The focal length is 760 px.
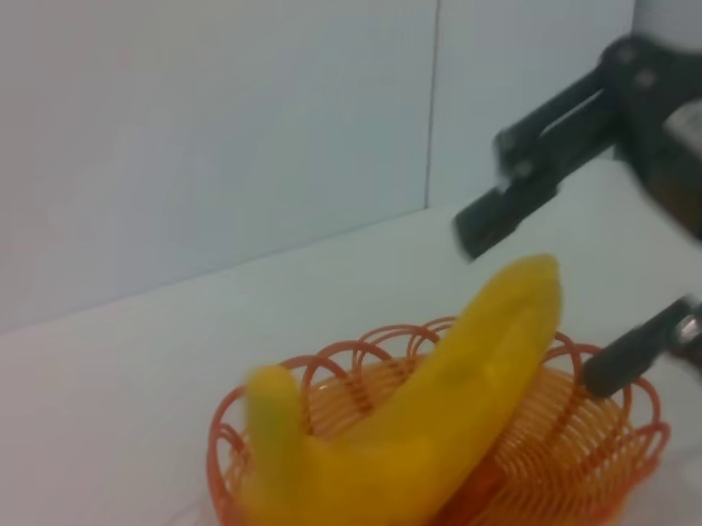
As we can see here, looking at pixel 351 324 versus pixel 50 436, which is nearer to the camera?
pixel 50 436

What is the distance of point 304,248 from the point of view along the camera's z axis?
573 mm

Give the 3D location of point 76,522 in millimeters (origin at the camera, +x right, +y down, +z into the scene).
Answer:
(-100, 95, 279)

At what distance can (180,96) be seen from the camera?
0.46 meters

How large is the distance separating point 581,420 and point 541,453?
2.1cm

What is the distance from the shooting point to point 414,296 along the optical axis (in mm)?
491

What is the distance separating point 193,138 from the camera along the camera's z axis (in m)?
0.48

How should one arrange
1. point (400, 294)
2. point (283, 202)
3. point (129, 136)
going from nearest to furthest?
point (129, 136), point (400, 294), point (283, 202)

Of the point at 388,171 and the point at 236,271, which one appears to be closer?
the point at 236,271

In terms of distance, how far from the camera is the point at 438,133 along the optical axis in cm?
66.4

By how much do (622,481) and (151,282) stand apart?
31.9 centimetres

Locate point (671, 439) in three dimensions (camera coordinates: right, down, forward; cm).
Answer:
(14.2, 7.9, 34.1)

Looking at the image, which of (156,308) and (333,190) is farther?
(333,190)

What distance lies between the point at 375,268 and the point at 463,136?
0.701 ft

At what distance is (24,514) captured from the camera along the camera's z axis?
11.13 inches

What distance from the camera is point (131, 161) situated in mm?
448

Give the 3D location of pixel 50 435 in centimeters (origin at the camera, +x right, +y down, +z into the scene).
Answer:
(-13.1, 7.5, 33.2)

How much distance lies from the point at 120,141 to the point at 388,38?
0.24m

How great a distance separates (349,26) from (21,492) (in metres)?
0.38

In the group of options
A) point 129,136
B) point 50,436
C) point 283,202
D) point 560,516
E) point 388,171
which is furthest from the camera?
point 388,171

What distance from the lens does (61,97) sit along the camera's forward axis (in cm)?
40.7

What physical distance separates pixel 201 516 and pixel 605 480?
149 millimetres

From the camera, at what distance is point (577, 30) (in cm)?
79.3
